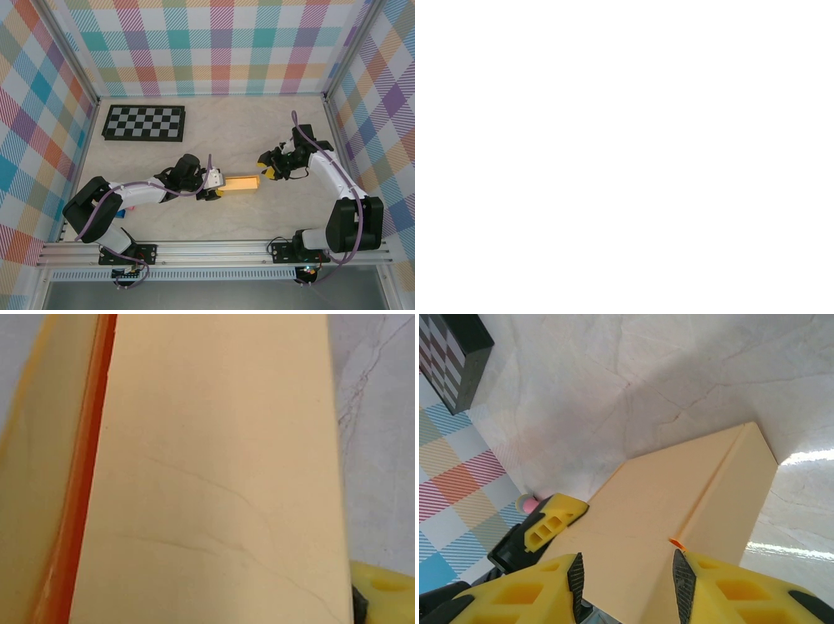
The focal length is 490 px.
The distance separating the box at pixel (x=223, y=414) from the fingertips is 3 centimetres.
